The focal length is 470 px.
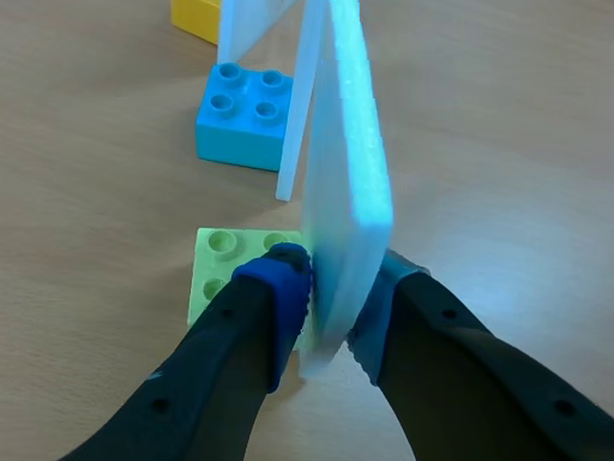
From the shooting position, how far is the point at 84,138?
0.552ft

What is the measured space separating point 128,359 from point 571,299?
153 millimetres

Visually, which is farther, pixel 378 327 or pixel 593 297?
pixel 593 297

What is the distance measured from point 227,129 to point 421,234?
0.08 m

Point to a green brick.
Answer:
(221, 275)

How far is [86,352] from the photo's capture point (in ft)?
0.43

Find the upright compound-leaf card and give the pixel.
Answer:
(349, 174)

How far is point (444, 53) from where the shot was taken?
22.9 cm

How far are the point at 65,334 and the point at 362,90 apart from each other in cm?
10.6

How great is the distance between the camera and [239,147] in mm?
167

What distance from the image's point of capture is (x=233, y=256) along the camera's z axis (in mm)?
149

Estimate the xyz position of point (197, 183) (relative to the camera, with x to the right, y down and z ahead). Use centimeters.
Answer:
(-3.9, -1.7, 16.8)

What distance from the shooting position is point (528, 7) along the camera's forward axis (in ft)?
0.87

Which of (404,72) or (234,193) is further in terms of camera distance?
(404,72)

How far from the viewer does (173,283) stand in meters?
0.15

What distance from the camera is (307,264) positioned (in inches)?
5.50

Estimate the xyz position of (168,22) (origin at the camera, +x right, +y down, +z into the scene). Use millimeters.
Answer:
(-62, -93, 209)

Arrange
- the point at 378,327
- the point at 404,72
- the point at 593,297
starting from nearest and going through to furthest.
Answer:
the point at 378,327 < the point at 593,297 < the point at 404,72

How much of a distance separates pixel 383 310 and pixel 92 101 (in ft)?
0.44
